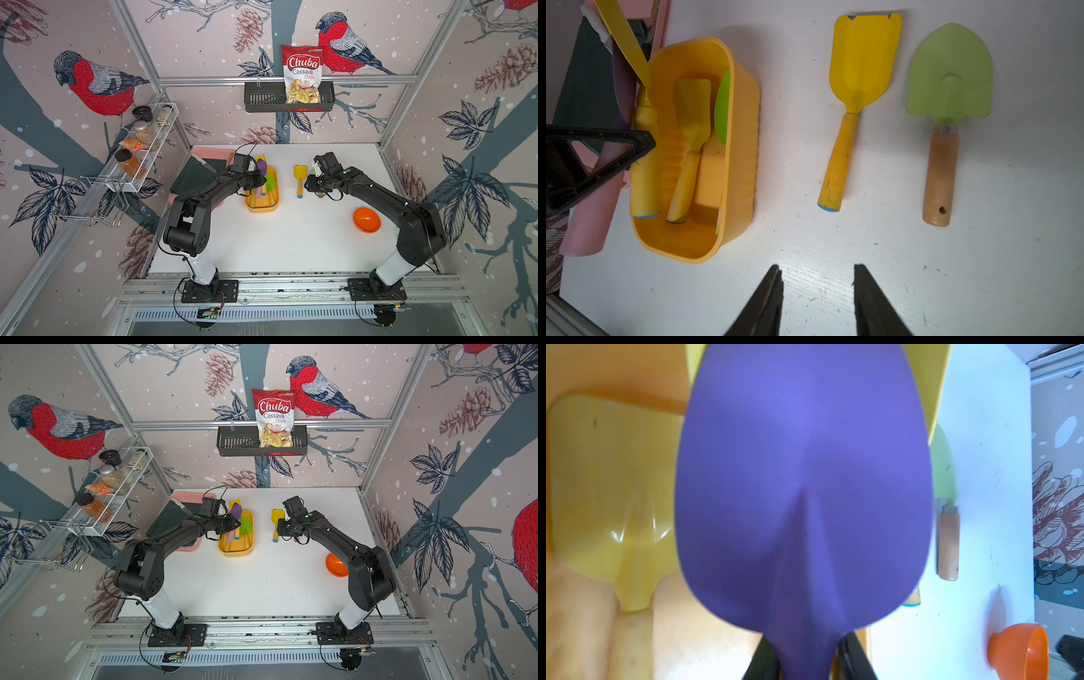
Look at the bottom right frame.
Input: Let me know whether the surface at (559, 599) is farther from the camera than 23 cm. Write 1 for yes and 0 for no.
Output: 0
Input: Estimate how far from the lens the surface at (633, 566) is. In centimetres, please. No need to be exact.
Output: The surface at (633, 566) sits about 14 cm away.
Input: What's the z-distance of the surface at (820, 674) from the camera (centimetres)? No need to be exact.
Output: About 7 cm.
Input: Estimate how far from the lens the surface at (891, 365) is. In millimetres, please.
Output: Estimated at 68 mm.
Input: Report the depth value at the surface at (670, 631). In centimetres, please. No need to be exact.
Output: It's 15 cm away.
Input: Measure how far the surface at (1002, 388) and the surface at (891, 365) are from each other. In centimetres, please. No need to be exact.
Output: Looks like 55 cm.
